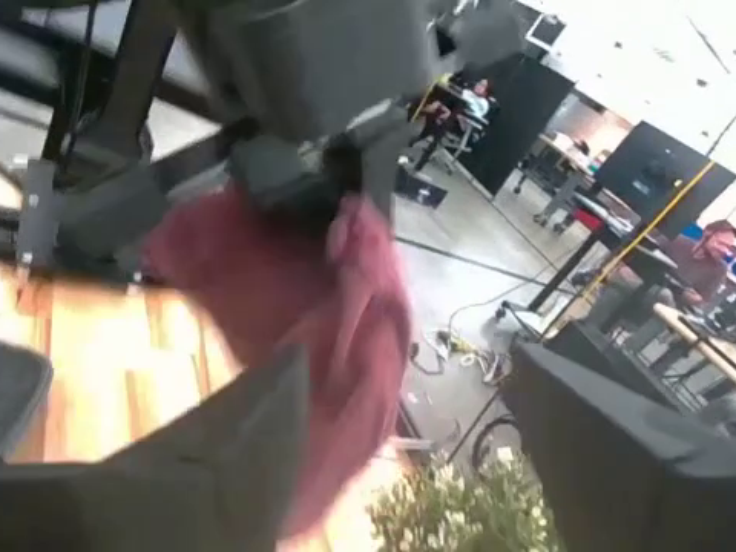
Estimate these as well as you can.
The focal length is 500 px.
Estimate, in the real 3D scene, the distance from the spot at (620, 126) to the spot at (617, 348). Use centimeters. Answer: 327.9 centimeters
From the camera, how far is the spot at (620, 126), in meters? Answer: 4.823 meters
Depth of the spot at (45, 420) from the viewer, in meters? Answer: 0.406 meters
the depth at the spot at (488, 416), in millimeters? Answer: 2402 millimeters
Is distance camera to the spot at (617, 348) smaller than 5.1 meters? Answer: yes
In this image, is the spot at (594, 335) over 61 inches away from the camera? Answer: yes
